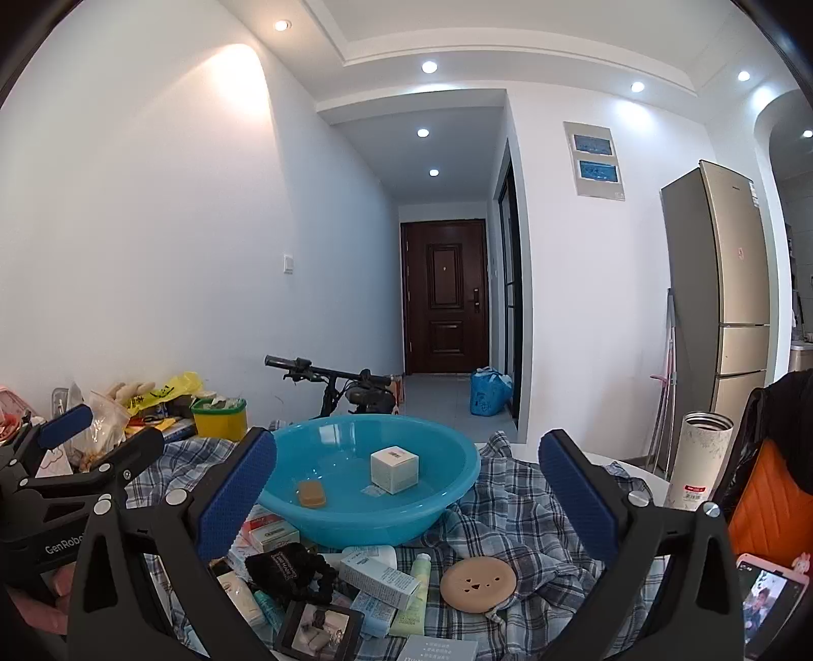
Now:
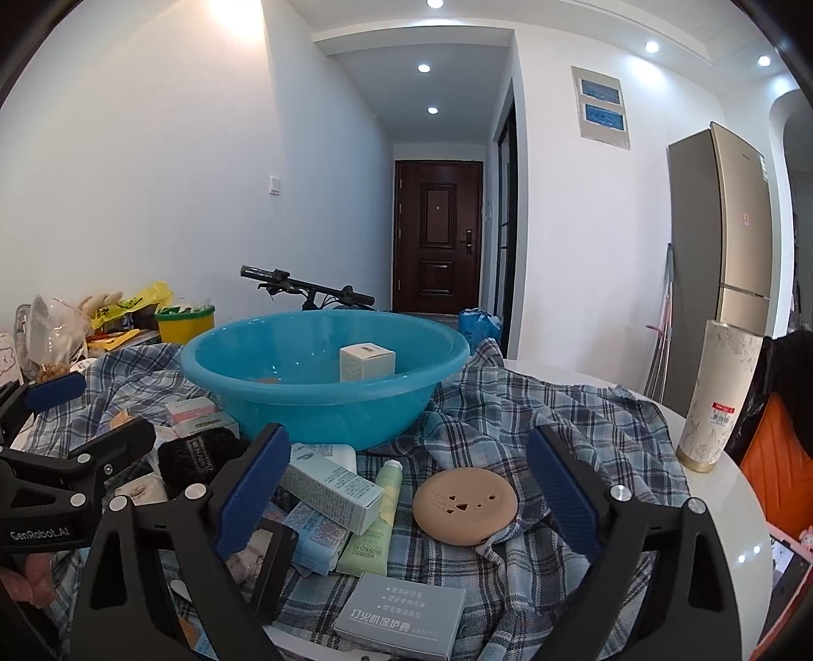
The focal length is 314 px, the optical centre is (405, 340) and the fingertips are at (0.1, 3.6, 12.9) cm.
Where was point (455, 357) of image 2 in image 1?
[469, 474]
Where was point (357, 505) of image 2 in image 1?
[404, 593]
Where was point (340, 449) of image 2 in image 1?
[384, 549]
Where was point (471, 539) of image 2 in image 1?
[482, 608]
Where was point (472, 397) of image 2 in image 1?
[484, 493]
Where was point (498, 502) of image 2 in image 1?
[501, 582]
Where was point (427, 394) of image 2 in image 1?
[447, 502]
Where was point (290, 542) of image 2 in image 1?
[360, 621]
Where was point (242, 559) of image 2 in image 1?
[326, 633]
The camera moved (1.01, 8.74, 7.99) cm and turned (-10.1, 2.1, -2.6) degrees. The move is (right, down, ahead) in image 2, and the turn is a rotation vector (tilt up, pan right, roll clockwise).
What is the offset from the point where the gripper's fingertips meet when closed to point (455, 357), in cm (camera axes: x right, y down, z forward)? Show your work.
Same point in image 1: (469, 474)
Lens distortion: too large to triangulate
Depth by eye ≈ 30.0 cm
Right of the camera = (x - centre x) * depth / focal length = (455 - 405) * 30.0 / 314 = 4.8 cm
Down from the camera = (y - centre y) * depth / focal length = (357 - 340) * 30.0 / 314 = 1.6 cm
Offset = (right, down, depth) - fingertips = (4.8, 1.6, 30.0) - (0.1, 3.6, 12.9) = (4.7, -2.0, 17.1) cm
If I closed now, would that point be between the fingertips? no
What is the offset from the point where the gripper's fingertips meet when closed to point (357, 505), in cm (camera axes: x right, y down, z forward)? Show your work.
Same point in image 1: (404, 593)
Lens distortion: noticeable, but triangulation still works here
With the camera's turn undone = (404, 593) rotated by (10.1, -2.1, 2.6) degrees = (384, 512)
Parallax in x = 384 - 357 = 27 px
Pixels from centre = 384 - 405 = -21 px
Depth = (focal length * move right - pixels from centre * move ahead) / parallax = (314 * 1.01 - (-21) * 7.99) / 27 = (317.14 - (-167.79)) / 27 = 484.93 / 27 = 18.0 cm
Right of the camera ≈ -3.0 cm
Down from the camera ≈ 10.6 cm
Offset = (right, down, depth) - fingertips = (-3.0, 10.6, 18.0) - (0.1, 3.6, 12.9) = (-3.1, 7.0, 5.1) cm
If I closed now, would that point be between the fingertips? no
